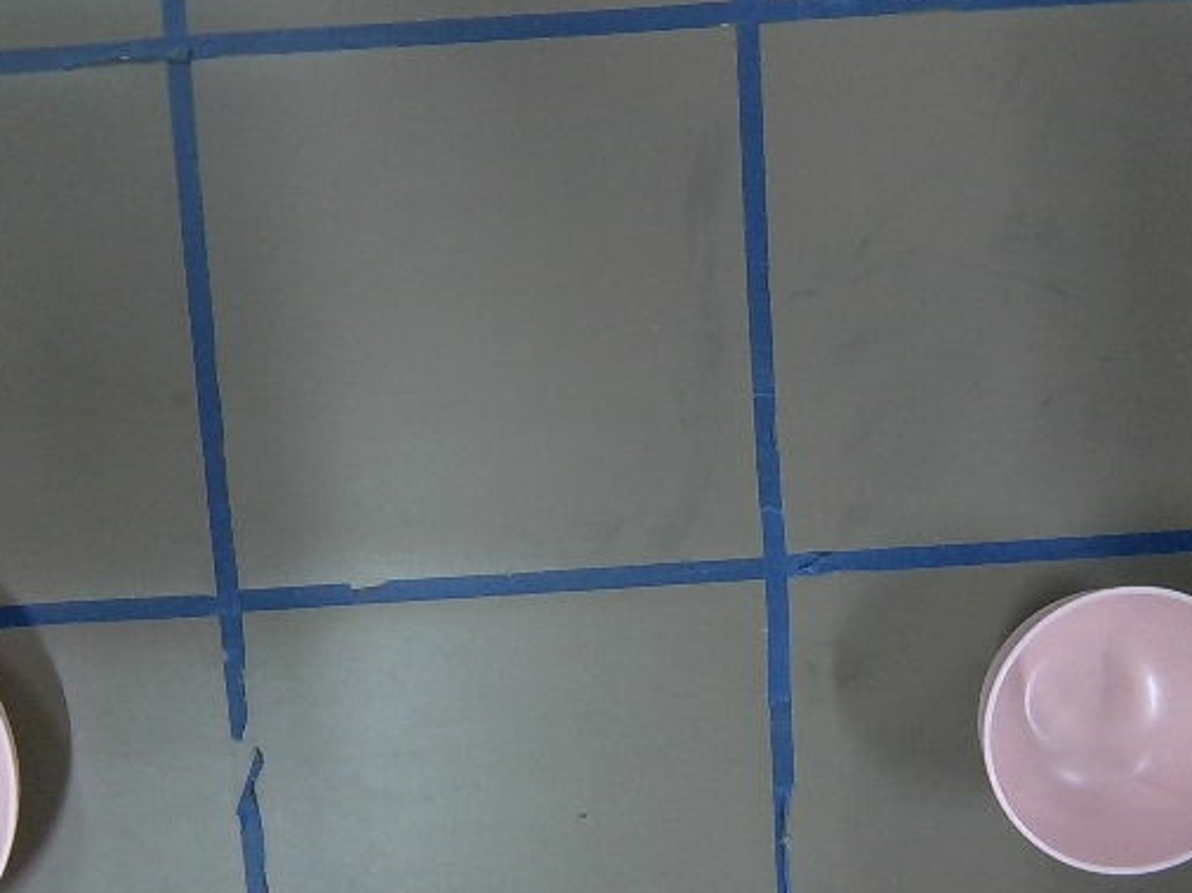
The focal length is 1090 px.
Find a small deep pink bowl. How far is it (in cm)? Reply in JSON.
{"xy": [1129, 696], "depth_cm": 49.0}
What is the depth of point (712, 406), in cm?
47.9
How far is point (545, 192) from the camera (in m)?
0.468
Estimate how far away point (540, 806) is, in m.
0.498
